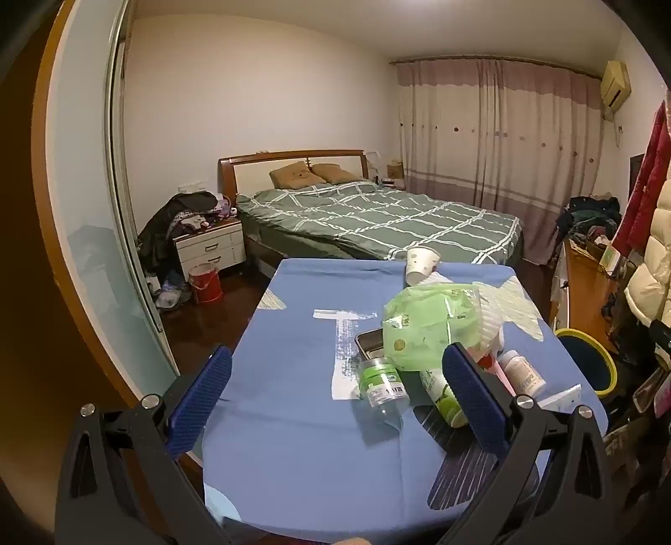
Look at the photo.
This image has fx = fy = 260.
Figure out whether the spot at (393,64) or the spot at (256,109) is nearer the camera.
A) the spot at (256,109) B) the spot at (393,64)
-> A
Need the closer of the spot at (400,59) and the spot at (458,216) to the camera.
A) the spot at (400,59) B) the spot at (458,216)
-> B
How far away does the spot at (418,341) sit from the point where this was shot?
A) 0.32 m B) 0.69 m C) 0.15 m
-> A
what depth is the spot at (317,164) at
A) 10.64 m B) 2.70 m C) 5.36 m D) 21.14 m
-> B
